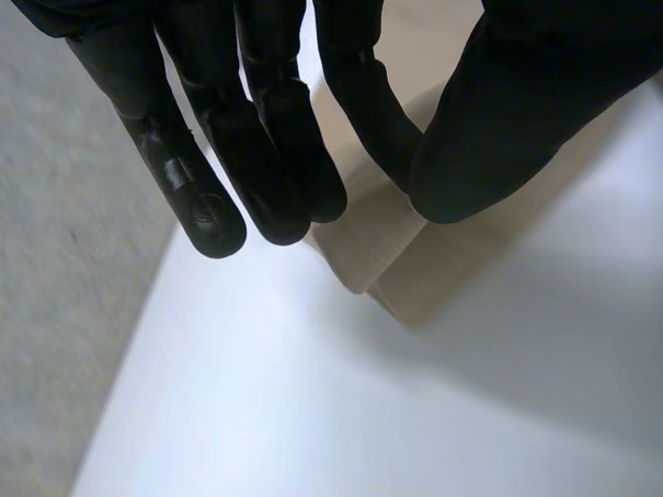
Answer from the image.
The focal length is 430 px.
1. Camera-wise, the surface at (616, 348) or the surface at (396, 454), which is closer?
the surface at (616, 348)
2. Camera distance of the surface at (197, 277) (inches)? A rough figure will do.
~16 in
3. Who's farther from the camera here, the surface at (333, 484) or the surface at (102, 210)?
the surface at (102, 210)
